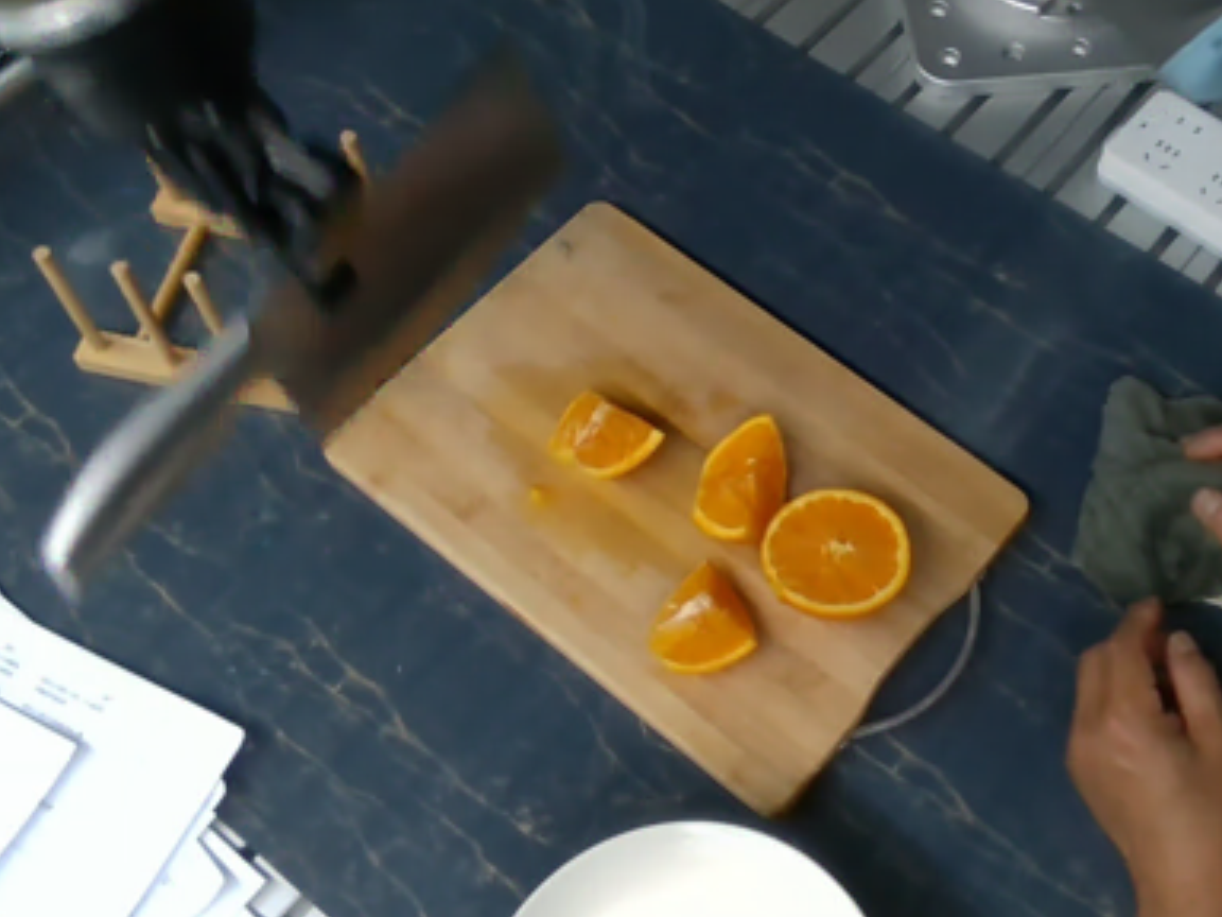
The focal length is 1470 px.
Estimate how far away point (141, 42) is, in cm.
47.7
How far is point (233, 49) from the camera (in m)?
0.501
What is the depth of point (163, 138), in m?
0.540
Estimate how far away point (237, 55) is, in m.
0.503
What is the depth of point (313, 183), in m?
0.517
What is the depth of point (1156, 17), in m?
0.869
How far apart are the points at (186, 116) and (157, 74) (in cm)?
3.7
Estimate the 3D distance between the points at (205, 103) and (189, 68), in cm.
1.5
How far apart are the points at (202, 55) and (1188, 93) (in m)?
0.607
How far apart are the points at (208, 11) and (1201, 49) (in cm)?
58.1
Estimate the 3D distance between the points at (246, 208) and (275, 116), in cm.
4.9
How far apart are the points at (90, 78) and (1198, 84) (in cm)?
63.1
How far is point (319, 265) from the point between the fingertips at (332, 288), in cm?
2.8
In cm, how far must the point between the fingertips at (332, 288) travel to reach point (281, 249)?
4.5
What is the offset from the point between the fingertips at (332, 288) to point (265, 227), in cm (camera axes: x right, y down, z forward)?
-1.0, -1.9, -5.3
